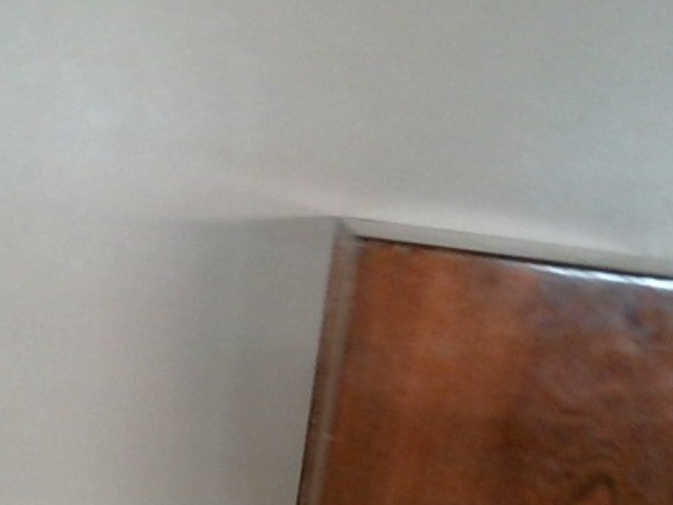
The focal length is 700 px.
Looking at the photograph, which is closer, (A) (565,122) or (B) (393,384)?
(B) (393,384)

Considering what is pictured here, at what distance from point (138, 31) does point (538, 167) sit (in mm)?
341

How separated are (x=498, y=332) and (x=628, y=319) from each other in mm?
69

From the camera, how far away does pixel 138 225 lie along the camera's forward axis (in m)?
0.58

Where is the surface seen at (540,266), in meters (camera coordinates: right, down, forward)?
(0.108, 0.009, 0.390)

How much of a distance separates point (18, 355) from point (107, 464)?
4.95 inches

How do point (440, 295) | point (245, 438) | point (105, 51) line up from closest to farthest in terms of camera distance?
point (440, 295), point (105, 51), point (245, 438)

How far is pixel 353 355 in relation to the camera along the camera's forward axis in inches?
15.24

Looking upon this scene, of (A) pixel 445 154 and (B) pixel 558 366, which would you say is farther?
(A) pixel 445 154

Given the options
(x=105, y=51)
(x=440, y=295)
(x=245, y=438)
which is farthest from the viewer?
(x=245, y=438)

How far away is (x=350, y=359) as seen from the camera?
1.270ft

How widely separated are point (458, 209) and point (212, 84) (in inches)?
8.86

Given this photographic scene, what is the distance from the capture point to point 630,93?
59.4 centimetres

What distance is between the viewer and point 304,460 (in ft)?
1.96

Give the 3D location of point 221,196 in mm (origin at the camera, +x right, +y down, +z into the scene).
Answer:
(-96, -46, 585)

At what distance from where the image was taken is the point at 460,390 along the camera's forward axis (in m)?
0.39

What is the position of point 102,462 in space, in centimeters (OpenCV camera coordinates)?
(-21.2, 19.0, 60.2)

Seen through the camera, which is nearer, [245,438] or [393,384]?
[393,384]

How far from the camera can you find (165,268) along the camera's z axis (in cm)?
58.8

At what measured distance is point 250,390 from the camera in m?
0.60

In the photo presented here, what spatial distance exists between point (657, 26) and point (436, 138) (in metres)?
0.19

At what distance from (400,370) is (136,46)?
354mm

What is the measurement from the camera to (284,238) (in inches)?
23.26
